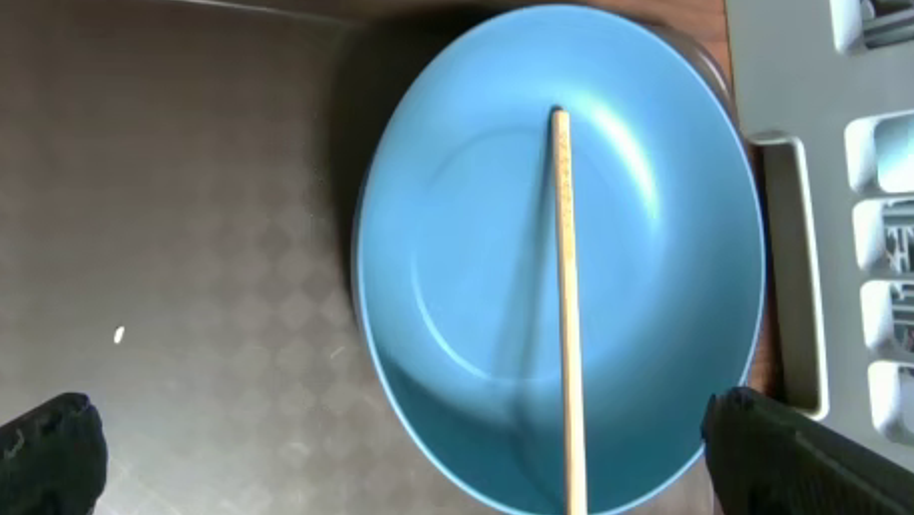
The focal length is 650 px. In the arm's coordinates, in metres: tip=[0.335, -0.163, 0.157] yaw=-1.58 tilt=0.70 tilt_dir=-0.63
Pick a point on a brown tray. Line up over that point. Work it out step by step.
Brown tray: at (71, 115)
Going straight down, the gripper lands at: (202, 321)
Error right in the image ≈ -0.049 m
Error up in the image ≈ 0.073 m
Image right, in the arm's axes = (cos(yaw), sin(yaw)) = (cos(-1.58), sin(-1.58)) = (-0.009, -1.000)
Image up, in the arm's axes = (-sin(yaw), cos(yaw)) = (1.000, -0.009)
Move = error right × image right + error up × image up = -0.049 × (-0.009, -1.000) + 0.073 × (1.000, -0.009) = (0.073, 0.048) m
Target = tip + move = (0.335, -0.163) + (0.073, 0.048) = (0.408, -0.115) m
Distance to move = √(0.073² + 0.048²) = 0.087 m
Lined up before the move (within 0.02 m)? 0.087 ≥ 0.02, so no
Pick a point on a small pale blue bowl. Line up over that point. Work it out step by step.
Small pale blue bowl: at (455, 233)
Going straight down, the gripper lands at: (202, 321)
Error right in the image ≈ 0.105 m
Error up in the image ≈ 0.035 m
Image right, in the arm's axes = (cos(yaw), sin(yaw)) = (cos(-1.58), sin(-1.58)) = (-0.009, -1.000)
Image up, in the arm's axes = (-sin(yaw), cos(yaw)) = (1.000, -0.009)
Move = error right × image right + error up × image up = 0.105 × (-0.009, -1.000) + 0.035 × (1.000, -0.009) = (0.034, -0.105) m
Target = tip + move = (0.335, -0.163) + (0.034, -0.105) = (0.369, -0.268) m
Distance to move = √(0.034² + (-0.105)²) = 0.110 m
Lined up before the move (within 0.02 m)? 0.110 ≥ 0.02, so no
